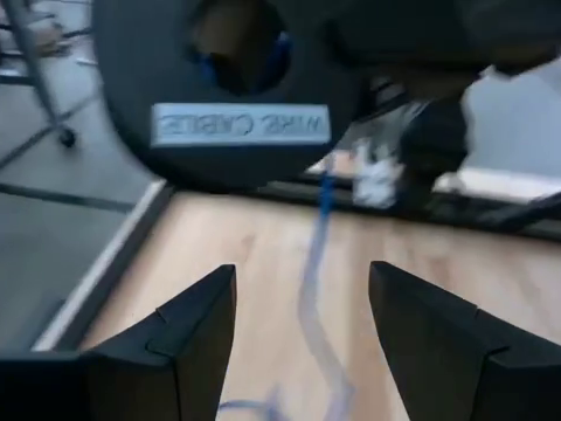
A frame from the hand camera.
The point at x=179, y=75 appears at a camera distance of 3.4 in.
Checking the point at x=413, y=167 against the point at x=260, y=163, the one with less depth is the point at x=260, y=163.
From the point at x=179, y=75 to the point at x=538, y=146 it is 110.0 in.
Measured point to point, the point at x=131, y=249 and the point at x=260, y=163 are 17.4 in apart.
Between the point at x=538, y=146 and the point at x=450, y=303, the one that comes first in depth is the point at x=450, y=303.
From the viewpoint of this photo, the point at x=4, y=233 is 62.1 in away.
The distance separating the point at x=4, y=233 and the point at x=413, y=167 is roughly 68.4 in.
